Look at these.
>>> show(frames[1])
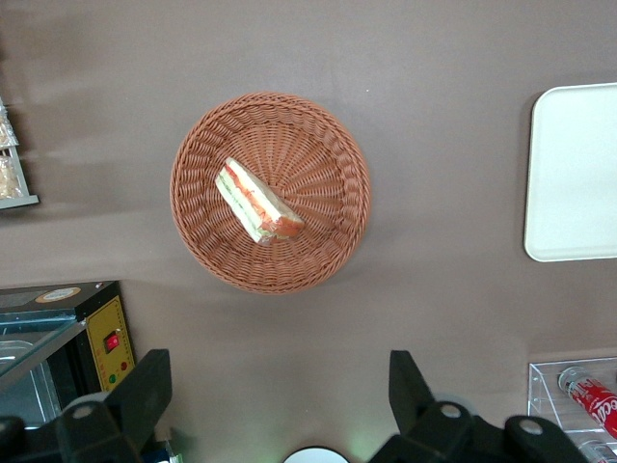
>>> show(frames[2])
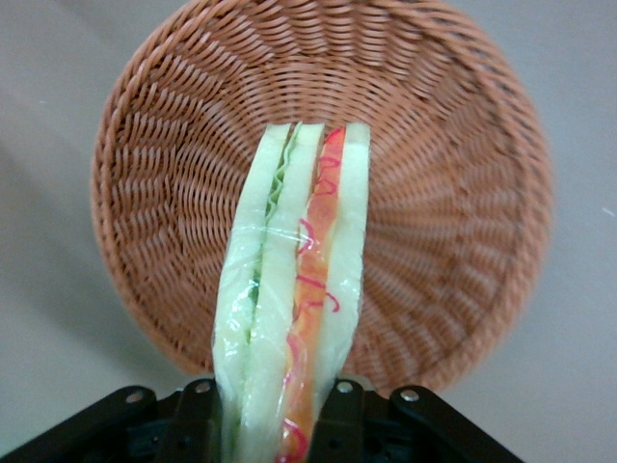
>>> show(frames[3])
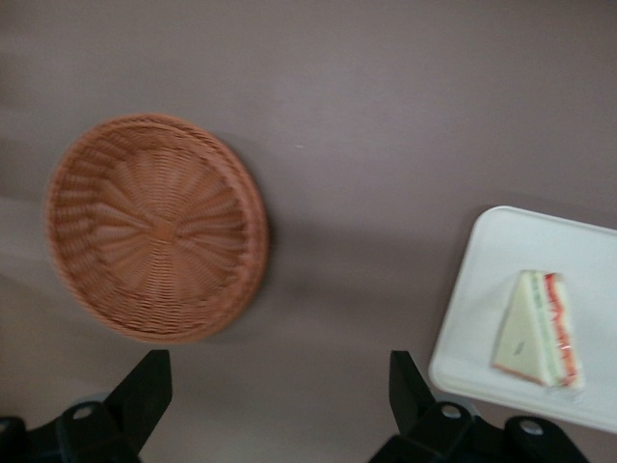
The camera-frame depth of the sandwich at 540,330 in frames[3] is 43.3 cm.
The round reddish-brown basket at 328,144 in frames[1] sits 55.6 cm from the camera.
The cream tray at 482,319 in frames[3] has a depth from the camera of 50.4 cm.
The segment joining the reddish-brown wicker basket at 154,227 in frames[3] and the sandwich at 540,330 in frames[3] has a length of 50.1 cm.
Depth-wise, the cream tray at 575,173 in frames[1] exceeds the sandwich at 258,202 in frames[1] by 7.6 cm.
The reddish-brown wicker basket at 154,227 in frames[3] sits 50.8 cm from the camera.
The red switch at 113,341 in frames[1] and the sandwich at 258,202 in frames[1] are 34.3 cm apart.
